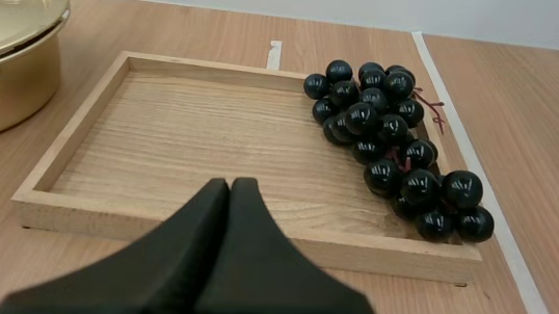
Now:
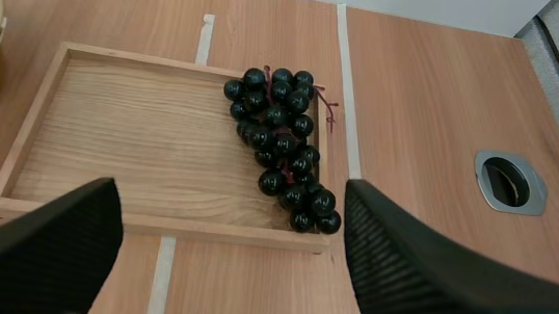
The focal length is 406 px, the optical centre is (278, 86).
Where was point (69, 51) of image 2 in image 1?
[128, 60]
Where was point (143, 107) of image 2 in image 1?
[209, 114]
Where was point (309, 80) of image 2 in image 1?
[405, 72]
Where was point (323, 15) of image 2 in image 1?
[398, 40]
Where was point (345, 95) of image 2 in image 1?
[444, 107]
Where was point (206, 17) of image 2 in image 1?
[273, 42]
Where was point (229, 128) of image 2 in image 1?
[312, 133]
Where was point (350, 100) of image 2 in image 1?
[452, 112]
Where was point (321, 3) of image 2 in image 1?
[394, 32]
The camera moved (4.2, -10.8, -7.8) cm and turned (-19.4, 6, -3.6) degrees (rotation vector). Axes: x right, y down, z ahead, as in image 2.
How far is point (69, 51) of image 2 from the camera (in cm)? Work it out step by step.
In image 1: (128, 60)
Lens distortion: small
With the camera's turn undone = (128, 60) rotated by (19.4, -6, 3.6) degrees = (68, -105)
Disparity in y = -105 - 51 = -156 px
Pixels from centre = -105 - 86 = -191 px
Depth = (focal length * move down - pixels from centre * move ahead) / disparity = (406 * (-10.8) - (-191) * (-7.8)) / (-156) = (-4384.8 - 1489.8) / (-156) = -5874.6 / (-156) = 37.7 cm
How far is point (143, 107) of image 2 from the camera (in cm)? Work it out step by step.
In image 1: (209, 114)
Lens distortion: small
With the camera's turn undone = (209, 114) rotated by (19.4, -6, 3.6) degrees = (163, -34)
Disparity in y = -34 - 107 = -141 px
Pixels from centre = -34 - 86 = -120 px
Depth = (focal length * move down - pixels from centre * move ahead) / disparity = (406 * (-10.8) - (-120) * (-7.8)) / (-141) = (-4384.8 - 936) / (-141) = -5320.8 / (-141) = 37.7 cm
